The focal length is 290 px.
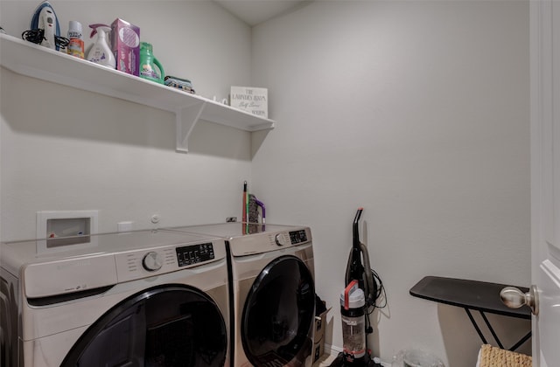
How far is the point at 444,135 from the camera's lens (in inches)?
63.1

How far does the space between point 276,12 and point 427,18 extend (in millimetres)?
1161

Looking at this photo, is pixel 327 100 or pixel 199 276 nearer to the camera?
pixel 199 276

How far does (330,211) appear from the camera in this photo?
2.01 metres

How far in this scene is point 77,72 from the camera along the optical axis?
53.7 inches

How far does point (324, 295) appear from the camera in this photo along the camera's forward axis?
2031mm

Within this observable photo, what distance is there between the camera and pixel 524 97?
1.40 meters

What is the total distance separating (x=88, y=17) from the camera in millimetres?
1511

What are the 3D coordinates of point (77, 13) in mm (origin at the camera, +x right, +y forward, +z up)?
(-1020, 1467, 857)

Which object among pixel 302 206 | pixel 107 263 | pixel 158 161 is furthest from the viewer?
pixel 302 206

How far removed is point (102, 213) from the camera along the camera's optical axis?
1.54 meters

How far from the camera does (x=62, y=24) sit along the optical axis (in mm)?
1416

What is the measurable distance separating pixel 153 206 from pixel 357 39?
5.57ft

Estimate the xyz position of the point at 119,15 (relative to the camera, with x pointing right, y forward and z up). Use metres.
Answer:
(-0.91, 1.65, 0.95)

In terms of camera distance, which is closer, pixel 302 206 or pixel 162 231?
pixel 162 231

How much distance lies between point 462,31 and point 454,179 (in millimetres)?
803

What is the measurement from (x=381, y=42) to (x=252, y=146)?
1227 millimetres

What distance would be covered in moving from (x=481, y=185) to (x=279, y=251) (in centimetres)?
110

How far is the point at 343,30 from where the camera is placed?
2000mm

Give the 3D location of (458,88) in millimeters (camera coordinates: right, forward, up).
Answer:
(966, 1572, 513)

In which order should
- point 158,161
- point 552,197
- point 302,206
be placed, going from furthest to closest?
point 302,206 > point 158,161 > point 552,197

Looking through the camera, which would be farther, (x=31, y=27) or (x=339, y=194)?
(x=339, y=194)

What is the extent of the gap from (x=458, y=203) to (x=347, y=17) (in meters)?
1.39
